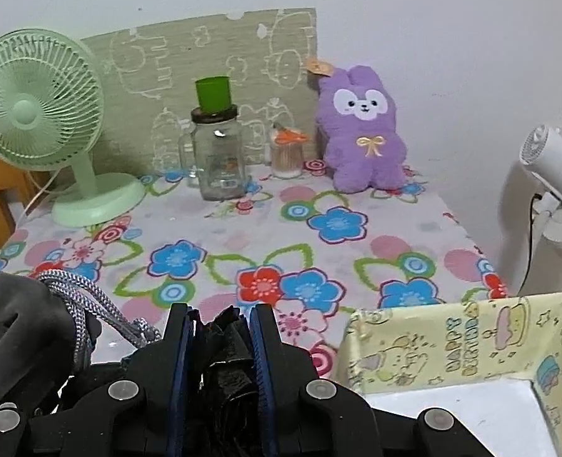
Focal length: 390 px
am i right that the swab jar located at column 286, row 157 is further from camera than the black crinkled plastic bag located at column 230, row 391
yes
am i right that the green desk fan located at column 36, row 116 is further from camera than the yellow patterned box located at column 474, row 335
yes
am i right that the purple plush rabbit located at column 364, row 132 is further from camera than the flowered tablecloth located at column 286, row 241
yes
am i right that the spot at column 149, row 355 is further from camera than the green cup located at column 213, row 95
no
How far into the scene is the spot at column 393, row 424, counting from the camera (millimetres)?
75
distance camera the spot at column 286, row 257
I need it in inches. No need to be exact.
18
